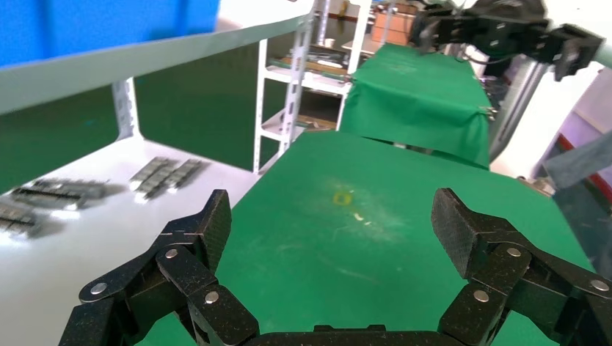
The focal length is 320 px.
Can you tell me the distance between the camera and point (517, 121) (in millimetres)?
2007

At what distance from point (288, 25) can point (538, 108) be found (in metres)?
2.057

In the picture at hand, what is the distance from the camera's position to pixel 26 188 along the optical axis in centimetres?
65.1

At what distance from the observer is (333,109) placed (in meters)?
2.210

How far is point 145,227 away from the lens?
63.5cm

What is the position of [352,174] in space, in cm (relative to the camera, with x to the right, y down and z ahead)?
(10.0, 0.4, 68.2)

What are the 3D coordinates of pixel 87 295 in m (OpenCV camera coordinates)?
(-0.062, 0.035, 0.090)

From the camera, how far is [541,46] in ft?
0.940

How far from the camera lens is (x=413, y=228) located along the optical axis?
56.2cm

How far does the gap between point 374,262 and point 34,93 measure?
43.3 centimetres

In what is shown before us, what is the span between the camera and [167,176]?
762 mm

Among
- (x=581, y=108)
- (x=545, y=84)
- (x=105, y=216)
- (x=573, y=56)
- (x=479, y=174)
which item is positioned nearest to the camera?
(x=573, y=56)

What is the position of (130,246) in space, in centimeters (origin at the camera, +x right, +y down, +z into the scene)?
(-32.3, 13.7, 58.7)

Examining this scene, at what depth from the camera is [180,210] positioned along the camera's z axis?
0.694 m

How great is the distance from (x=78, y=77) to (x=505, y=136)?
7.714 feet

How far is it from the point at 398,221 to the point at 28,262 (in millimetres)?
635

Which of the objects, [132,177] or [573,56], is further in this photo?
[132,177]

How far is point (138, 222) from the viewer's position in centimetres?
64.1

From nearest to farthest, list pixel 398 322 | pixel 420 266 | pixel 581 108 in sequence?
pixel 398 322, pixel 420 266, pixel 581 108

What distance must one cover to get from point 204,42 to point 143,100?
290.4 centimetres

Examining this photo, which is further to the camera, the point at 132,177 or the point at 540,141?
the point at 540,141

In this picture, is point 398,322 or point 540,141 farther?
point 540,141

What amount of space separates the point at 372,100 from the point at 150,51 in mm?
1271
